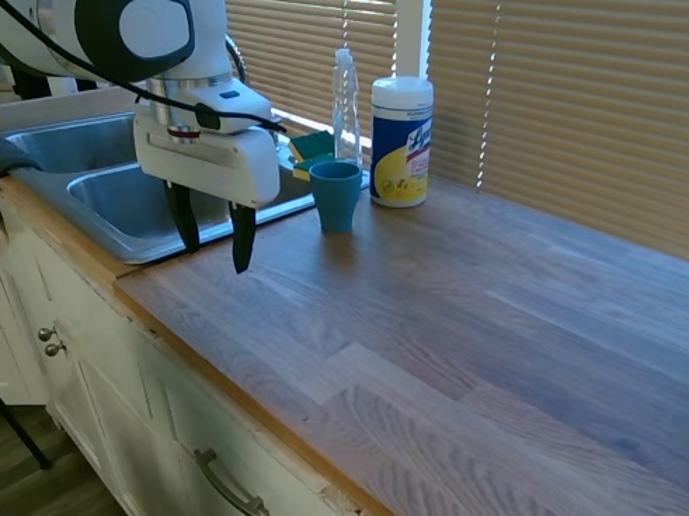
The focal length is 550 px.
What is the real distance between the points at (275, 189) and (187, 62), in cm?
14.5
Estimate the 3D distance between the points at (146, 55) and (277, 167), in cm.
16.2
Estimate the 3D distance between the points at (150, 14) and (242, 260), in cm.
27.3
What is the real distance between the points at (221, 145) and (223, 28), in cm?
11.0
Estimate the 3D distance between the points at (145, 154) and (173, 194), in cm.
5.4
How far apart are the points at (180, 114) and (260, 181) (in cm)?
10.0
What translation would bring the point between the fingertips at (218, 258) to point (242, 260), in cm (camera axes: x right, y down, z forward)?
3.7, 0.3, -3.7
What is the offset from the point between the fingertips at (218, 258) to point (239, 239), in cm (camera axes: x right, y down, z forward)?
3.9, -1.9, -6.0
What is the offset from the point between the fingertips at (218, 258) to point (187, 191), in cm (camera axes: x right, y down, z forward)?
-3.2, -7.9, -2.0
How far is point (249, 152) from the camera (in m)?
0.537
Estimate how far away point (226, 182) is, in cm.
57.8
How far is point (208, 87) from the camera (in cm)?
53.8
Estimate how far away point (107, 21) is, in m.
0.424
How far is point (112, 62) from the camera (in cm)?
44.3
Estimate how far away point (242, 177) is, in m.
0.560
